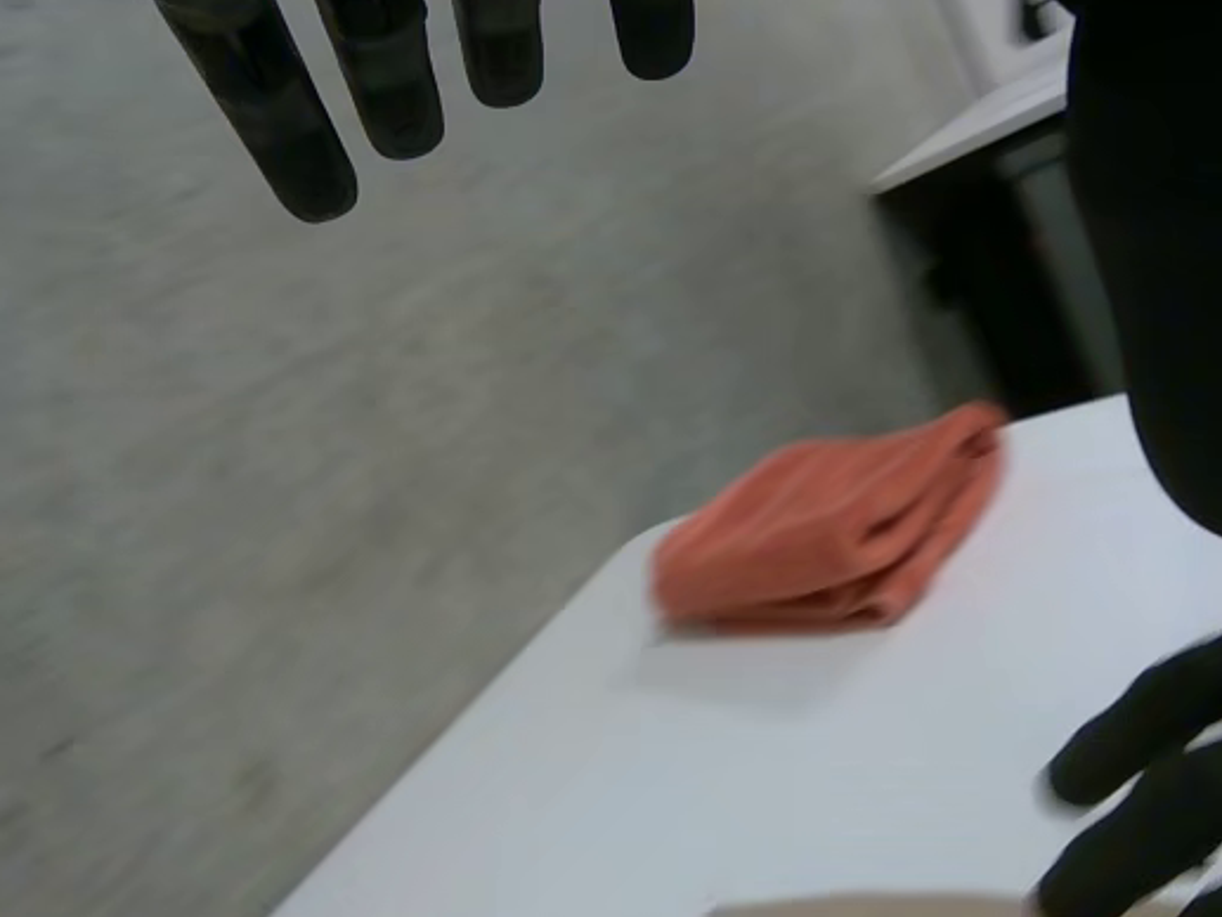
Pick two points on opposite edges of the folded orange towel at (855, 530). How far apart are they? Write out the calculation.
Real size ≈ 23.2 cm
Opposite edges: (652, 577), (990, 499)
Apparent size = sqrt((990 - 652)^2 + (577 - 499)^2) = 347 px
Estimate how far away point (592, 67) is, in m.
1.114
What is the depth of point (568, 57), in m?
1.081
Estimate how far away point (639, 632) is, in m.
0.709
